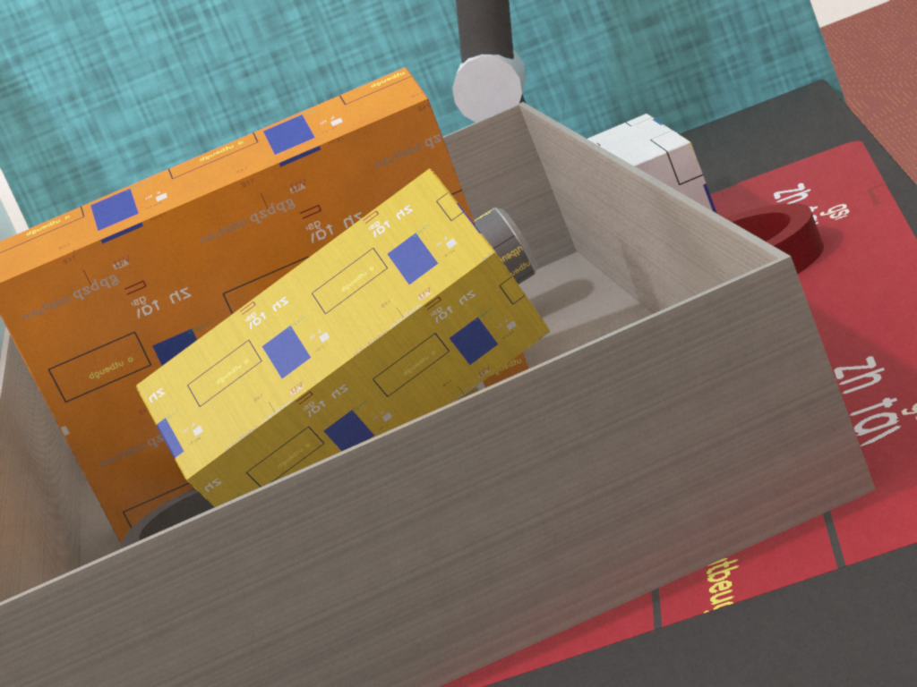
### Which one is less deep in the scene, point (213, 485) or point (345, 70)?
point (213, 485)

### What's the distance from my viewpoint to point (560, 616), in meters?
0.969

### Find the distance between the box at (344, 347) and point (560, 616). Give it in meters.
0.170

